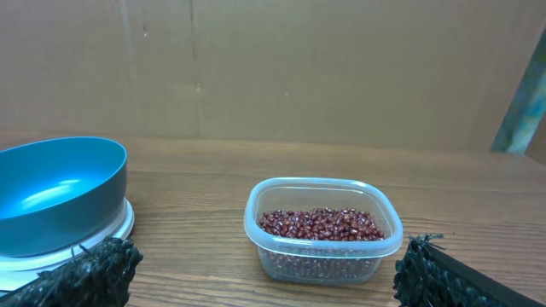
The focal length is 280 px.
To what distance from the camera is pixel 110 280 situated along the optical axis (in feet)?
0.265

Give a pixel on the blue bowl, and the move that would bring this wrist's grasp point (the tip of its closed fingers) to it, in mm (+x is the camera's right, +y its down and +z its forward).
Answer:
(58, 194), offset (-276, 20, 261)

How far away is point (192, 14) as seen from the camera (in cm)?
53.7

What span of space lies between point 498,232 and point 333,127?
1.123 feet

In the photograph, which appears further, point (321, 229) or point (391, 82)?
point (391, 82)

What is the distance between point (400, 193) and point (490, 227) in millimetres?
124

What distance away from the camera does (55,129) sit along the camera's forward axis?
653 mm

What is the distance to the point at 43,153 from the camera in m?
0.352

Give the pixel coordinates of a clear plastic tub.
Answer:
(322, 254)

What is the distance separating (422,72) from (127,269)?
0.627m

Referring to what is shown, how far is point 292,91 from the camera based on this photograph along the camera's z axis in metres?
0.591

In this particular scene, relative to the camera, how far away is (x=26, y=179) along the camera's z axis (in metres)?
0.343

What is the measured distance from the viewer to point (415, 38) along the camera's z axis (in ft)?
1.760

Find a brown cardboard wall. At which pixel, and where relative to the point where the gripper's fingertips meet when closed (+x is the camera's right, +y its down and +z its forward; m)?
[324, 69], offset (0.111, -0.205, 0.475)

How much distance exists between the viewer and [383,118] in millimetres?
609

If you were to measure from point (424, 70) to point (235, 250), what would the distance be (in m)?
0.510

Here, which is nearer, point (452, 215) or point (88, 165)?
point (88, 165)

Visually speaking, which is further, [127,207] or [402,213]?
[402,213]

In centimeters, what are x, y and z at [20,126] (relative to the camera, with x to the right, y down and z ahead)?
(-59.9, -6.1, 65.5)

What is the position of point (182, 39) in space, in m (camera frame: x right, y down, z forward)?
(-0.179, -0.227, 0.556)
